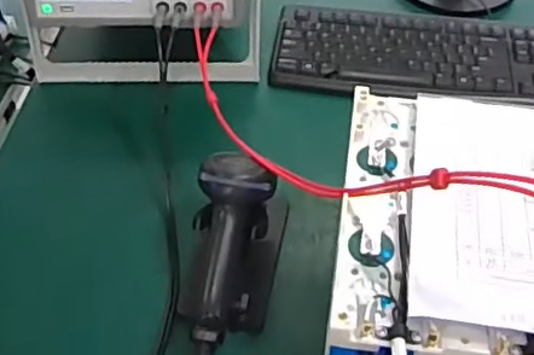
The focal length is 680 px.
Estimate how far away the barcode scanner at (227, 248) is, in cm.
61.0
